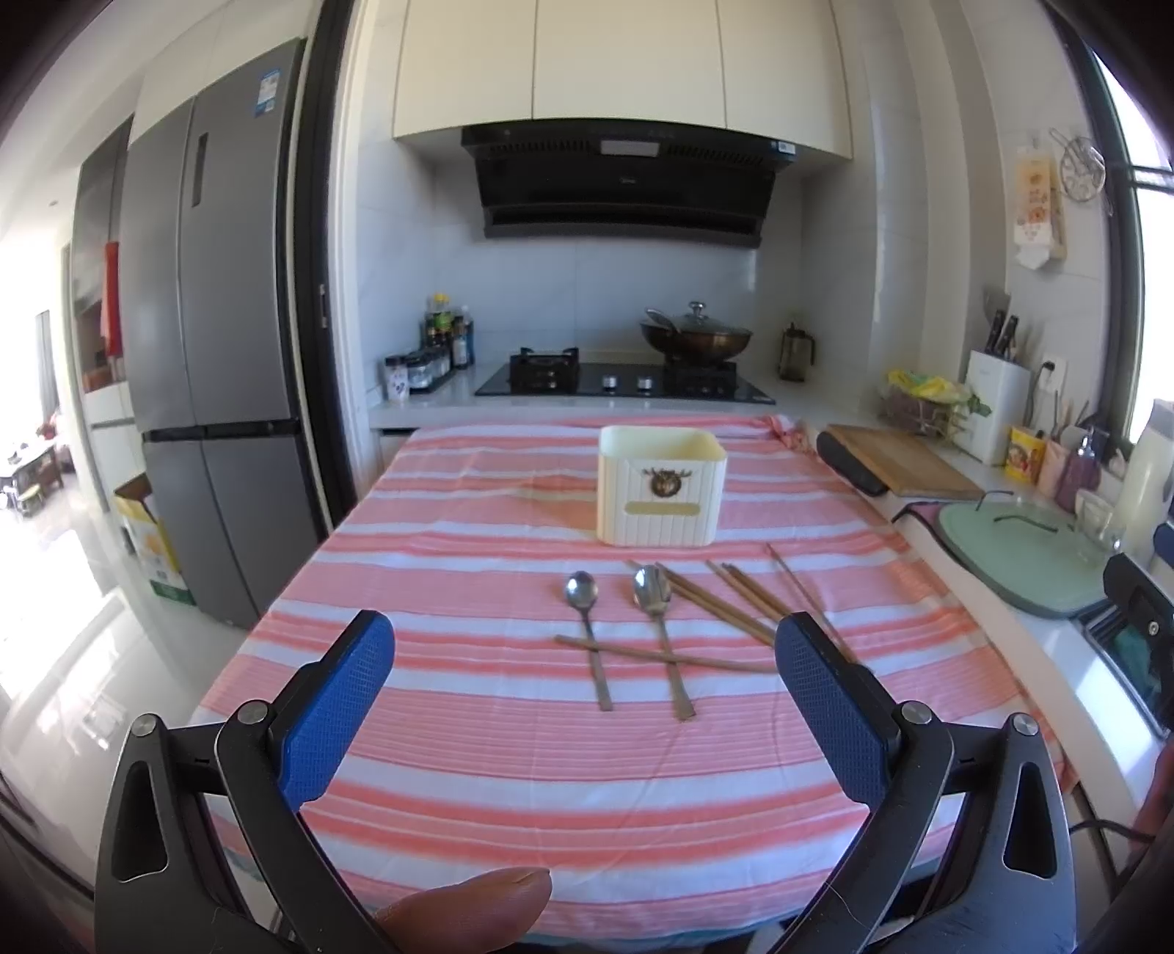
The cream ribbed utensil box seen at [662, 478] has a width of 156 mm.
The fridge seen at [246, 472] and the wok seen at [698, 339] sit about 1273 mm from each other.
